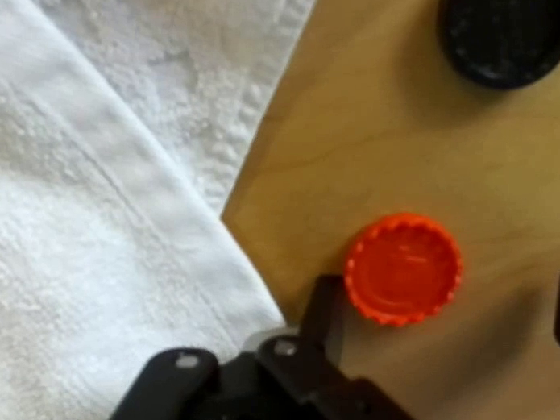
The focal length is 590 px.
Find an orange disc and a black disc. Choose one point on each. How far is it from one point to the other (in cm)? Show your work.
Orange disc: pixel (403, 270), depth ≈ 15.6 cm
Black disc: pixel (510, 15), depth ≈ 13.0 cm
Offset in the image plane ≈ 6.1 cm
Depth offset = 15.6 - 13.0 = 2.6 cm
Distance = sqrt(offset in the image plane^2 + depth offset^2) = sqrt(6.1^2 + 2.6^2) = 6.6 cm
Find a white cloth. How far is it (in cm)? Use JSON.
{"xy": [28, 218], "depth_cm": 12.8}
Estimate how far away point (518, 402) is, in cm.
18.8
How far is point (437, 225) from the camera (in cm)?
15.0
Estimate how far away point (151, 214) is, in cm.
13.3
